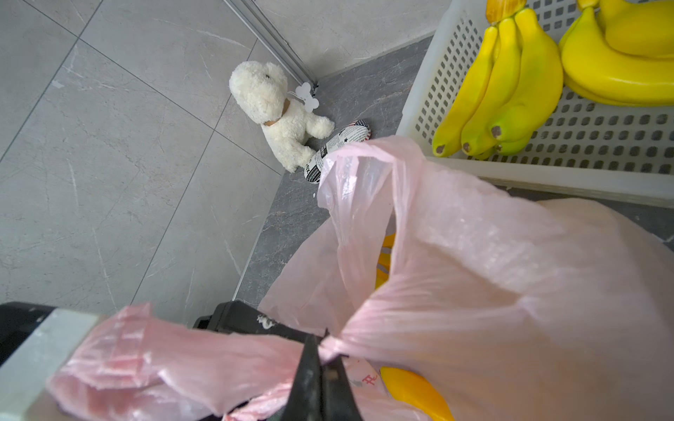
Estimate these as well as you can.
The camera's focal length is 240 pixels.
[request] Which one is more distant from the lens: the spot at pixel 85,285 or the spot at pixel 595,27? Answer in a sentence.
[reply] Between the spot at pixel 85,285 and the spot at pixel 595,27, the more distant from the lens is the spot at pixel 85,285.
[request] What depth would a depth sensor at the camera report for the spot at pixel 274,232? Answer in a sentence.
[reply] Along the camera's viewing axis, the spot at pixel 274,232 is 56.0 cm out.
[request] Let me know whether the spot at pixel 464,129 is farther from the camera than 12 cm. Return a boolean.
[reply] True
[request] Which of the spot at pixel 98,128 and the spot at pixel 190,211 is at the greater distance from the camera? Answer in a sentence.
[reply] When the spot at pixel 98,128 and the spot at pixel 190,211 are compared by camera distance, the farther is the spot at pixel 190,211.
